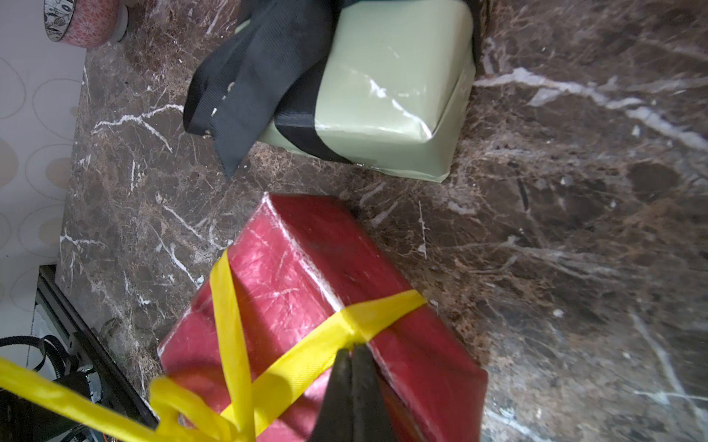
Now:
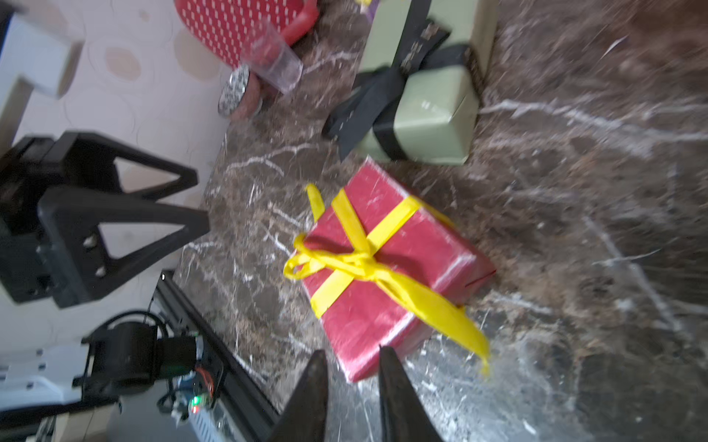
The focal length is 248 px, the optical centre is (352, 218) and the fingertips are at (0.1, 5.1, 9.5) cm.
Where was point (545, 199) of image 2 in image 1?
[572, 270]
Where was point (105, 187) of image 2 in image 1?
out of view
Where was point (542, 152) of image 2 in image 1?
[577, 183]
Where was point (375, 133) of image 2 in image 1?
[282, 131]
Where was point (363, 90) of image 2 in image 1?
[249, 29]
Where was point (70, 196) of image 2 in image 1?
out of view
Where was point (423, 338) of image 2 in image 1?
out of view
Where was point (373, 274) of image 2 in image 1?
out of view
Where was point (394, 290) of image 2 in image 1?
out of view
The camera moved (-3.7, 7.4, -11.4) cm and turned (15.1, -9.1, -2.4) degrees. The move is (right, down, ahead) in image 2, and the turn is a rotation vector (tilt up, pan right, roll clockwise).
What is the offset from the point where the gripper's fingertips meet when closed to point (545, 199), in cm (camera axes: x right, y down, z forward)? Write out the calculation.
Match in image 1: (572, 270)
Lens distortion: small
With the camera's turn undone = (572, 270) rotated by (-15.1, 9.1, 2.4) degrees = (684, 376)
Disparity in y = 376 − 199 = 177 px
Pixels from centre = 376 − 218 = 158 px
Depth = (focal length × move down − pixels from centre × move ahead) / disparity = (248 × 7.4 − 158 × (-11.4)) / 177 = (1835.2 − (-1801.2)) / 177 = 3636.4 / 177 = 20.5 cm
Right of the camera = (x − centre x) × depth / focal length = (545 − 352) × 20.5 / 248 = 16.0 cm
Down from the camera = (y − centre y) × depth / focal length = (199 − 218) × 20.5 / 248 = -1.6 cm
From the fingertips = (right, down, depth) − fingertips = (16.0, -1.6, 20.5) − (0.1, 5.1, 9.5) = (15.9, -6.7, 11.0) cm
Would the fingertips close on that exact spot? no
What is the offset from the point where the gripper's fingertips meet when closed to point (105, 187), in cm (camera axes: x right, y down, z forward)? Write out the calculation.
Match in image 1: out of view, so can't triangulate
Depth by eye ≈ 20.6 cm
Right of the camera ≈ -20.6 cm
Down from the camera ≈ -2.4 cm
From the fingertips = (right, down, depth) − fingertips = (-20.6, -2.4, 20.6) − (0.1, 5.1, 9.5) = (-20.7, -7.5, 11.1) cm
Would the fingertips close on that exact spot? no
